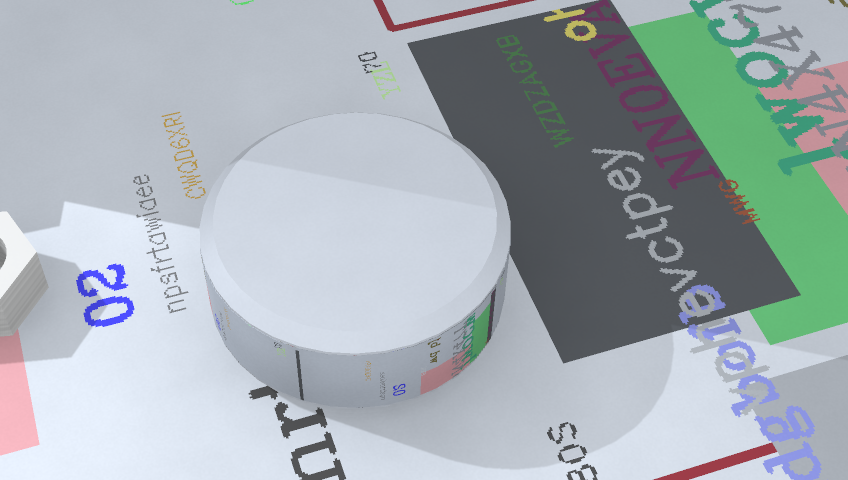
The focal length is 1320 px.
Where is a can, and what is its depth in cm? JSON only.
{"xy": [356, 259], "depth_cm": 34.8}
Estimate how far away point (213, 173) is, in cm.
41.3
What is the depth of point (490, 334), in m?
0.367
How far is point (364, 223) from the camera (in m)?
0.356
